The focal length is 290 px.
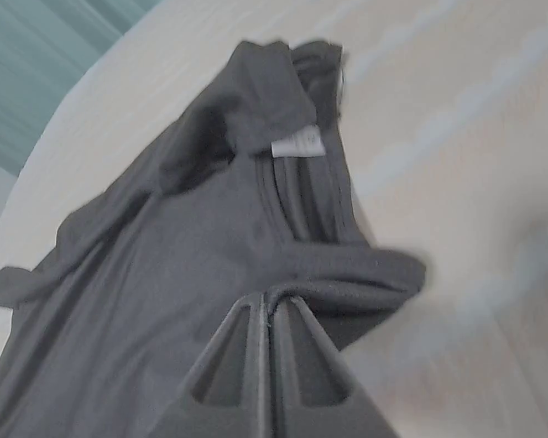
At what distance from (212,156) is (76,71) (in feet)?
5.760

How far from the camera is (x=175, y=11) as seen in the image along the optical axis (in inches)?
22.58

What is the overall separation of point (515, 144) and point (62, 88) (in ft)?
6.637

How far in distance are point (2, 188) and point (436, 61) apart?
9.198 feet

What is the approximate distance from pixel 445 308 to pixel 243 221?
0.109 meters

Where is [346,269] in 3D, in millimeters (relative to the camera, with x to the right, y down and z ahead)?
(29, 21, 117)

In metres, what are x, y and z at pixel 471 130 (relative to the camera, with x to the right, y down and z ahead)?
(0.097, -0.038, 0.119)

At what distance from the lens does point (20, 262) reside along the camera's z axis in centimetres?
42.0

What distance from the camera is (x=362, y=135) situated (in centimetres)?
15.2

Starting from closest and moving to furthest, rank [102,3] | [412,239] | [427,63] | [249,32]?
[412,239] < [427,63] < [249,32] < [102,3]

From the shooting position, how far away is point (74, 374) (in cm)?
20.3

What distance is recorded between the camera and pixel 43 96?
1.368m

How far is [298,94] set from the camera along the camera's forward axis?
0.459 ft

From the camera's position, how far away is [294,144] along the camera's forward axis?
157mm

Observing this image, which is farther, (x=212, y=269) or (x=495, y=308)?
(x=212, y=269)

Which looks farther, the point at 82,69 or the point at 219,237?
the point at 82,69

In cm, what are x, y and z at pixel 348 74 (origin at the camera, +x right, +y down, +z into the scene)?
(5.2, -9.5, 17.3)

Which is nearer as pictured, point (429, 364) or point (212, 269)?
point (429, 364)

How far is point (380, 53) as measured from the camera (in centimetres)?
16.4

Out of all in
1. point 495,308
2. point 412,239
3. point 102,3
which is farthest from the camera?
point 102,3

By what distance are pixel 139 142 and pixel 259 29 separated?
19.4cm

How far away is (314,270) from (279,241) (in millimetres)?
27

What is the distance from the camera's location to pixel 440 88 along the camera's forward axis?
134 millimetres
